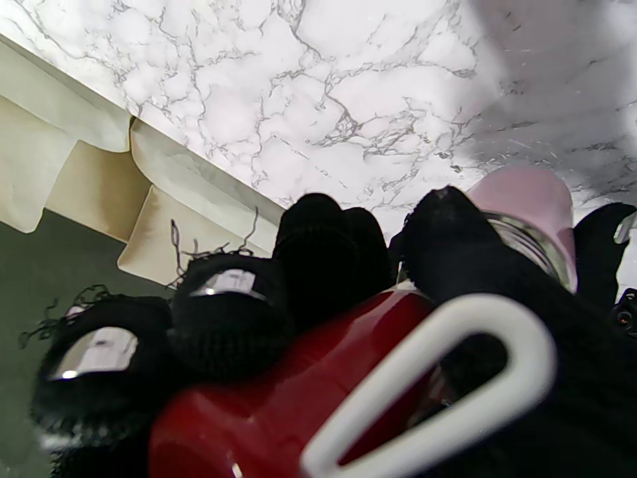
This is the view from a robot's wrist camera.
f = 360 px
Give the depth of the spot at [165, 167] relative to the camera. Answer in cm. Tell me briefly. The distance between the lens and the spot at [165, 167] is 58.7 cm.
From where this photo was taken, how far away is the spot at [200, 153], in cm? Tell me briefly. The camera is separated from the spot at [200, 153] by 47.7 cm.
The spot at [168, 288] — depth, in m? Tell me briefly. The z-distance from the camera to the spot at [168, 288] is 0.617 m.
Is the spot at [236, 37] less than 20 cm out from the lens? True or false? False.
